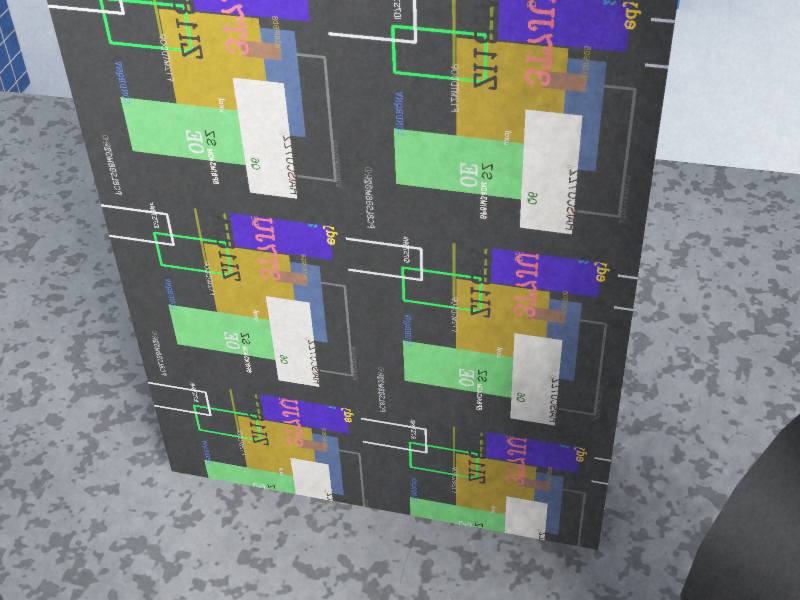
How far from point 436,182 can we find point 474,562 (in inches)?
7.30

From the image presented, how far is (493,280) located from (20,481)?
0.258 m

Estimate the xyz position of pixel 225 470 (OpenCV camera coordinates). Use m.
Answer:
(-0.078, 0.077, 0.510)

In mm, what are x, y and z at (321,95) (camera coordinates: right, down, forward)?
(-25, -65, 360)

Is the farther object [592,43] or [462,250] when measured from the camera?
[462,250]

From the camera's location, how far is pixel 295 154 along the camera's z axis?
378 millimetres

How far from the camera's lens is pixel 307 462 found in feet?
1.610

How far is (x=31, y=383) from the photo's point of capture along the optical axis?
0.566 meters

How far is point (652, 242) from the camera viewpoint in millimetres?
631

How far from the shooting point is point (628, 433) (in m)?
0.529

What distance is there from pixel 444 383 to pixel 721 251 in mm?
253

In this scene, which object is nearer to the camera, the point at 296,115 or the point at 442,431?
the point at 296,115

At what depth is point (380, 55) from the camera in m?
0.345

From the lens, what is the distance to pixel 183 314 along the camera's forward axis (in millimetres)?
446

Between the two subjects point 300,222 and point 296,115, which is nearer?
point 296,115

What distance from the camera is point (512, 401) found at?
1.421 ft

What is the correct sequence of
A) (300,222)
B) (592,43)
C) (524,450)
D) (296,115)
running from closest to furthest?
(592,43) → (296,115) → (300,222) → (524,450)

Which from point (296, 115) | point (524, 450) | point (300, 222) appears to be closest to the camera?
point (296, 115)

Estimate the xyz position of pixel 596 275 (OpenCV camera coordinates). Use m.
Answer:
(0.066, -0.008, 0.381)

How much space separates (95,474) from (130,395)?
50mm

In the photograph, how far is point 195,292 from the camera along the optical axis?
43.6 cm

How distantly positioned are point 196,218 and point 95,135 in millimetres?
45

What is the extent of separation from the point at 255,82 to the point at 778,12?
2.272 metres
